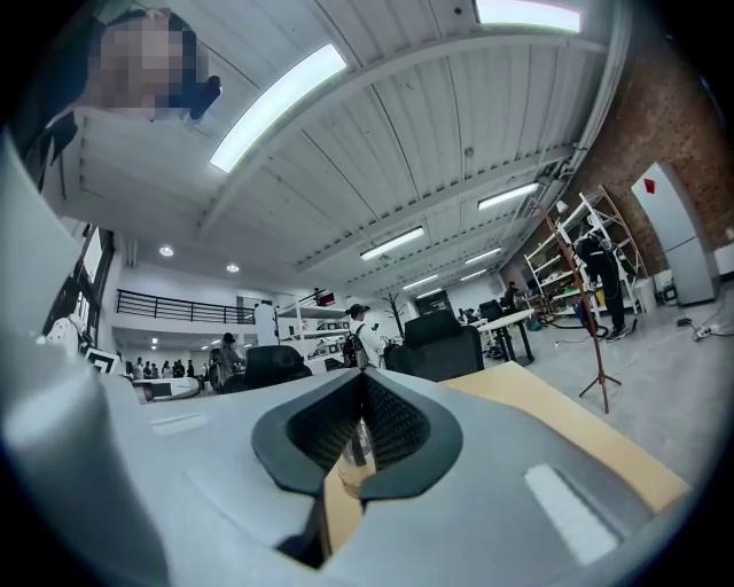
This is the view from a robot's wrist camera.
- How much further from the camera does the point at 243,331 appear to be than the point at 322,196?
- 3.77 m
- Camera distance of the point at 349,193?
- 1.51 m
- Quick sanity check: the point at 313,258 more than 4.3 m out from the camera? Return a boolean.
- false
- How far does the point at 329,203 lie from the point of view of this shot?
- 1.57 m
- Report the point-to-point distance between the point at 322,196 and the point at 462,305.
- 3.45 m
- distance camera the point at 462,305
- 3.50 m
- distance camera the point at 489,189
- 1.74 m
